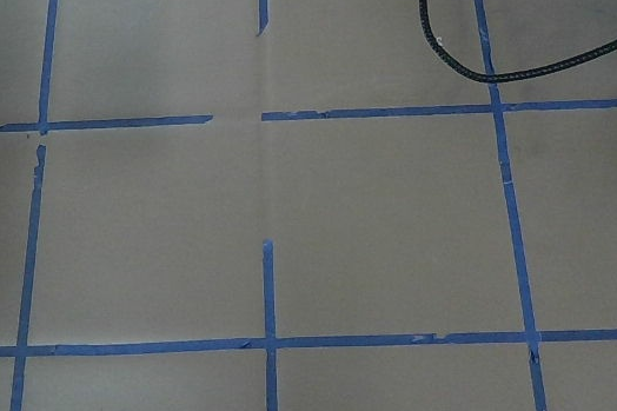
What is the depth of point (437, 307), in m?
0.794
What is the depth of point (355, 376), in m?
0.769
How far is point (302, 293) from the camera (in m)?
0.802
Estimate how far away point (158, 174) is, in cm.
86.4
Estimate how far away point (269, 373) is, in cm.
77.2
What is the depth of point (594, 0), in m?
0.918
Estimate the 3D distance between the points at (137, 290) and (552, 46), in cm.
52.2
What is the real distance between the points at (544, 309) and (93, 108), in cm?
50.5
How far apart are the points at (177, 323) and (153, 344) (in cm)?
3.0
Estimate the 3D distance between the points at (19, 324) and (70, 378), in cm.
7.5
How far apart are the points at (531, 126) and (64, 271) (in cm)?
50.6
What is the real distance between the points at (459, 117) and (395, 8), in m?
0.150
